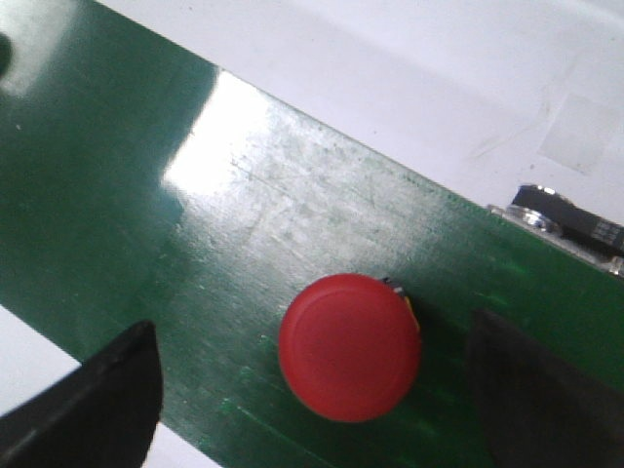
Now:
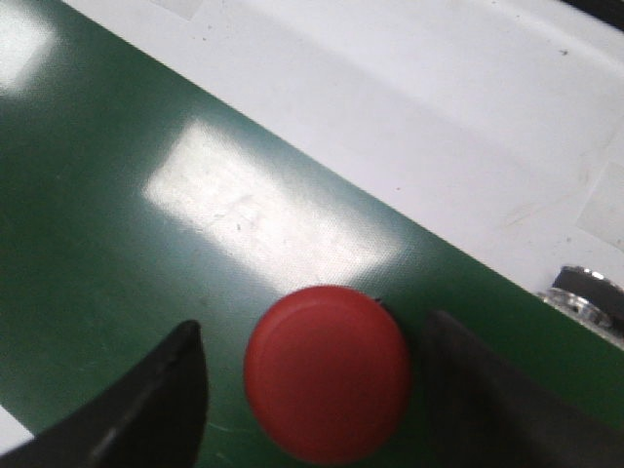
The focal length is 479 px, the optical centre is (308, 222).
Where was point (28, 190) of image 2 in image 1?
[47, 150]
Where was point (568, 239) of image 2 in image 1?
[532, 166]
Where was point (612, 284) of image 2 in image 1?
[562, 197]
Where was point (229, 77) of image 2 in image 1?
[217, 42]
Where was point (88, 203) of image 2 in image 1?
[99, 157]
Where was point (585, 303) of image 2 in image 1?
[538, 216]
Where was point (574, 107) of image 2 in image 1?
[535, 45]
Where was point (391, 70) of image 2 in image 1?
[365, 24]
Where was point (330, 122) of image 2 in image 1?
[311, 76]
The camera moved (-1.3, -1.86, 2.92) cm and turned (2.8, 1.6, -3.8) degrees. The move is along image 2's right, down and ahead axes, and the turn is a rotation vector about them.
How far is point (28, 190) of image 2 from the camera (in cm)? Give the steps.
Match in image 1: (47, 150)
Lens distortion: small
With the camera's turn undone = (47, 150) rotated by (-2.8, -1.6, 3.8) degrees = (36, 155)
Parallax in y = 155 - 190 = -35 px
Pixels from centre = 155 - 222 = -67 px
Depth = (focal length · move down - pixels from centre · move ahead) / parallax = (479 · (-1.86) - (-67) · 2.92) / (-35) = (-890.94 - (-195.64)) / (-35) = -695.3 / (-35) = 19.9 cm
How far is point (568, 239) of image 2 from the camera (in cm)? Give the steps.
Match in image 1: (532, 166)
Lens distortion: small
With the camera's turn undone = (532, 166) rotated by (-2.8, -1.6, 3.8) degrees = (517, 204)
Parallax in x = 517 - 568 = -51 px
Pixels from centre = 517 - 308 = 209 px
Depth = (focal length · move right - pixels from centre · move ahead) / parallax = (479 · (-1.3) - 209 · 2.92) / (-51) = (-622.7 - 610.28) / (-51) = -1232.98 / (-51) = 24.2 cm
